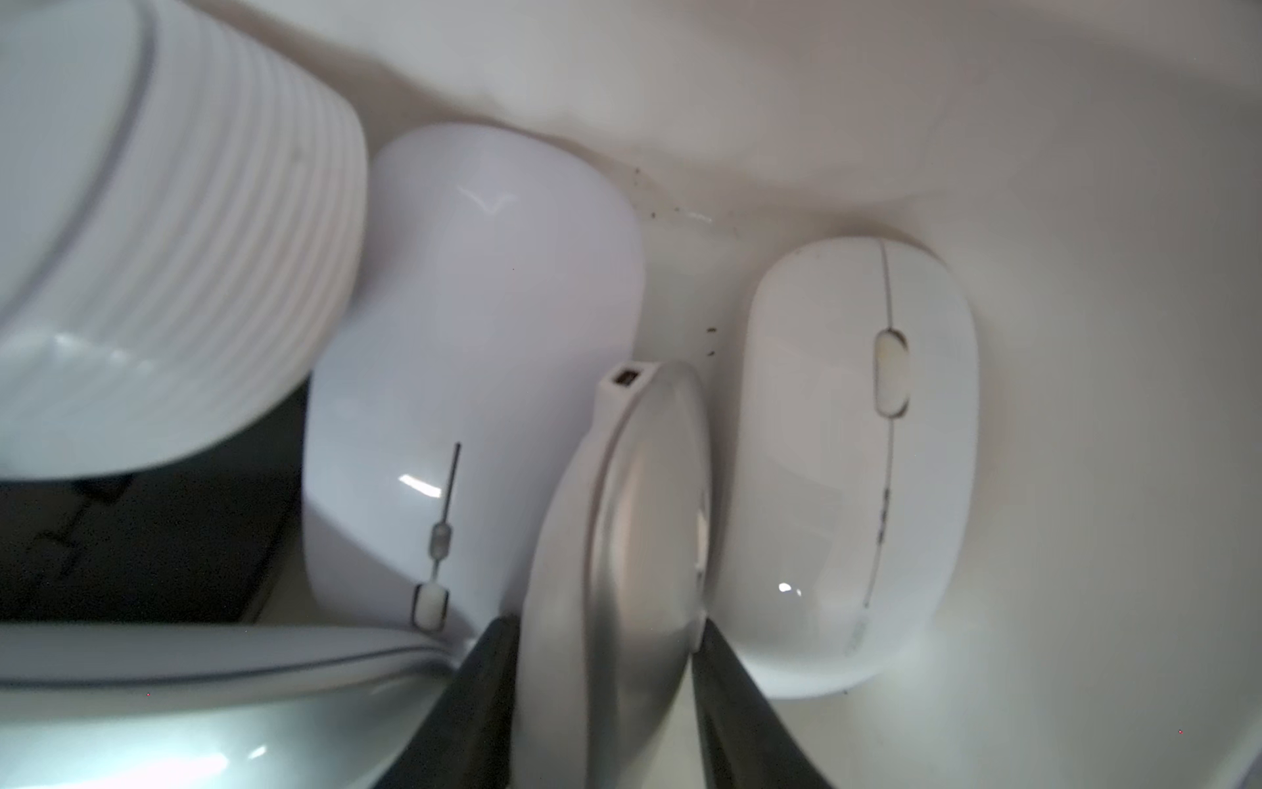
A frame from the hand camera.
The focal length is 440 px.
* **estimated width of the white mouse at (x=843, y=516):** 5.0 centimetres
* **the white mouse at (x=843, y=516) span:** 9.2 centimetres
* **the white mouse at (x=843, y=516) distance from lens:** 8.6 centimetres
